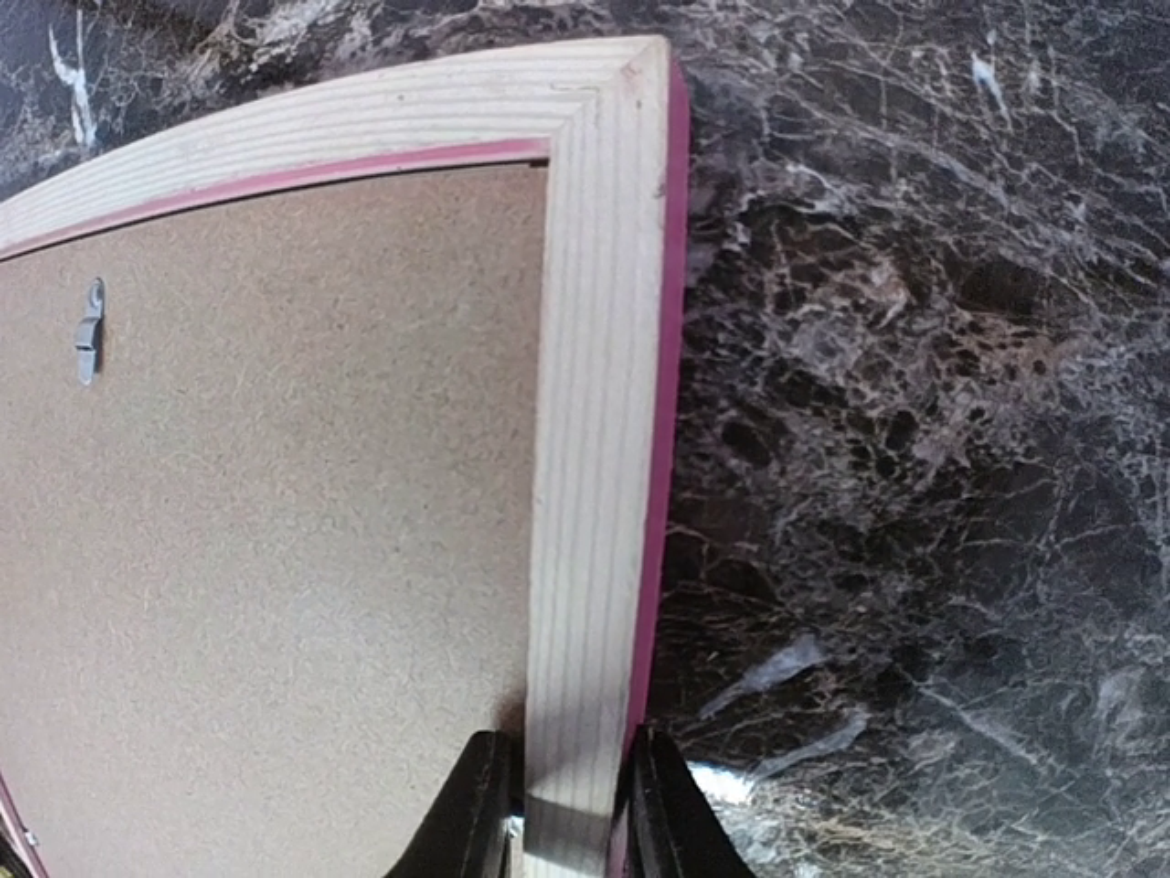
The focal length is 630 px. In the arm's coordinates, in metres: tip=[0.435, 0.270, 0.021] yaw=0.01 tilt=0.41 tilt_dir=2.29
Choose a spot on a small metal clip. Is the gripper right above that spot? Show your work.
Small metal clip: at (86, 342)
Where the gripper would land: (571, 758)
Offset right in the picture: about -0.119 m
Offset up in the picture: about 0.071 m
Picture right, in the arm's axes = (cos(yaw), sin(yaw)) = (cos(0.01), sin(0.01)) = (1.000, 0.010)
Picture up, in the arm's axes = (-sin(yaw), cos(yaw)) = (-0.010, 1.000)
Move = offset right * picture right + offset up * picture up = -0.119 * (1.000, 0.010) + 0.071 * (-0.010, 1.000) = (-0.120, 0.070) m
New position = tip + move = (0.435, 0.270) + (-0.120, 0.070) = (0.315, 0.340) m
Length of the move = sqrt((-0.120)^2 + 0.070^2) = 0.139 m
Lined up (within 0.02 m)? 0.139 >= 0.02, so no
